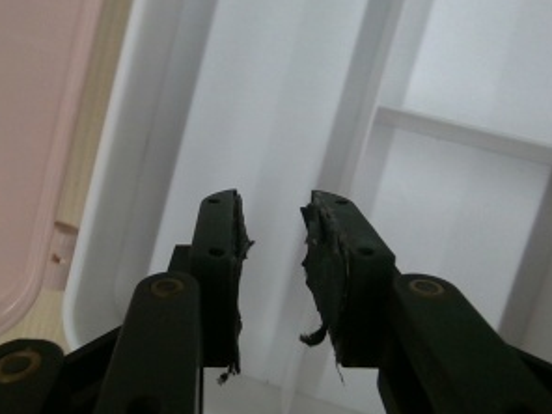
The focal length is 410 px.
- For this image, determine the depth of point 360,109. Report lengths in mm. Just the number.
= 149
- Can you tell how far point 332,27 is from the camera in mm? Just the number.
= 146
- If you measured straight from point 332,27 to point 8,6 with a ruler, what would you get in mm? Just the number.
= 137
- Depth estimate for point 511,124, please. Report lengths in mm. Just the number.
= 144
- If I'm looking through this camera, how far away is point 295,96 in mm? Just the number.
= 150
